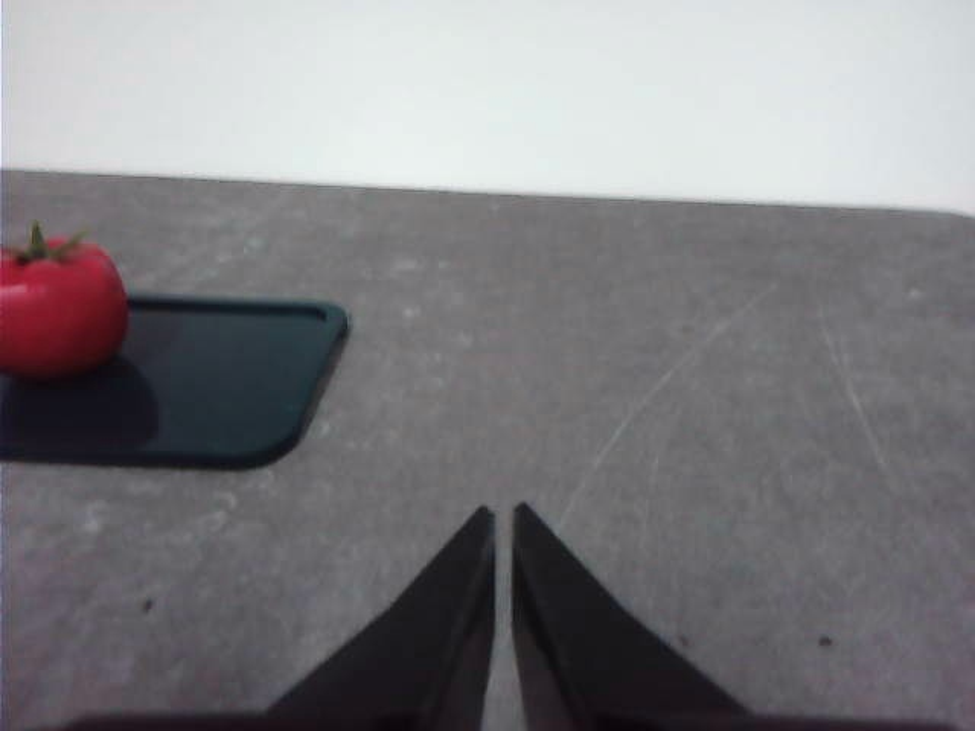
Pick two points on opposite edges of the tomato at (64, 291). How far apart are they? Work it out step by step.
Real size ≈ 7.1 cm
Opposite edges: (64, 239), (64, 373)
Size in the image = 373 - 239 = 134 px
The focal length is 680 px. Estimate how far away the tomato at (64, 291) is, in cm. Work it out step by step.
Distance from the camera = focal length × real size / size in the image = 680 × 7.1 / 134 = 36.0 cm
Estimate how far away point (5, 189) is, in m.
0.635
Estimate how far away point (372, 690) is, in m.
0.070
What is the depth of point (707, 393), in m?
0.389
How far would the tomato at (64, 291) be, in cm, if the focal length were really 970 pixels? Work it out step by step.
Distance from the camera = focal length × real size / size in the image = 970 × 7.1 / 134 = 51.4 cm
